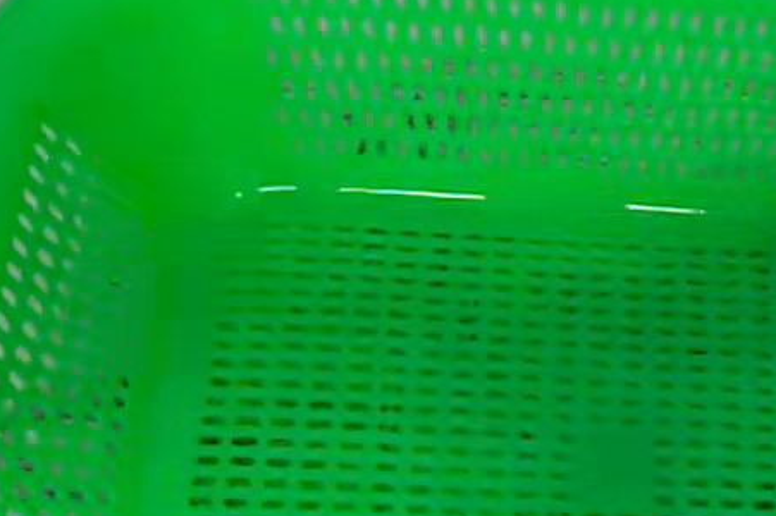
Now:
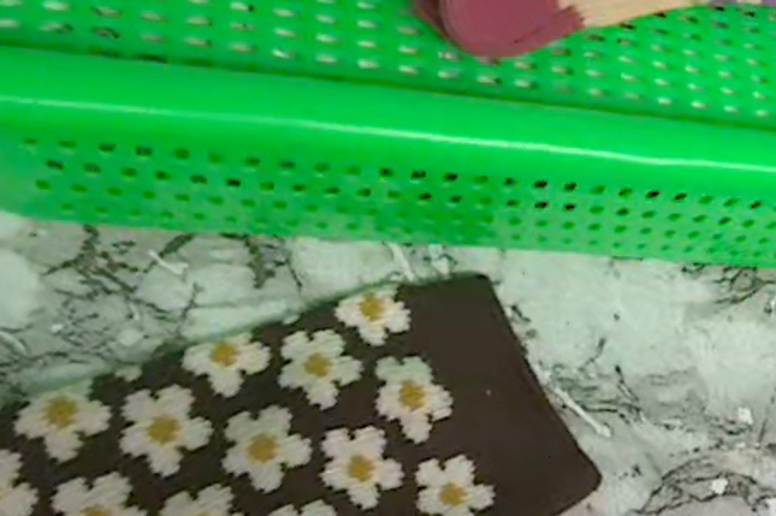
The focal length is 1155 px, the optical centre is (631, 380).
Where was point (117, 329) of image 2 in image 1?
out of view
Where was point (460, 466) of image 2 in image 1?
out of view
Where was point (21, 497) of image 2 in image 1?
out of view
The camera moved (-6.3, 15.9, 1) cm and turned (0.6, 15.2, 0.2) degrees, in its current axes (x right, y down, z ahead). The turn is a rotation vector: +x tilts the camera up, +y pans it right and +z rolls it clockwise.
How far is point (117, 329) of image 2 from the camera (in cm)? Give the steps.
Match in image 1: out of view, so can't triangulate
Depth ≈ 28.1 cm
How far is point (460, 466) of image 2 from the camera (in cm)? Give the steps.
Match in image 1: out of view, so can't triangulate
Depth ≈ 29.4 cm
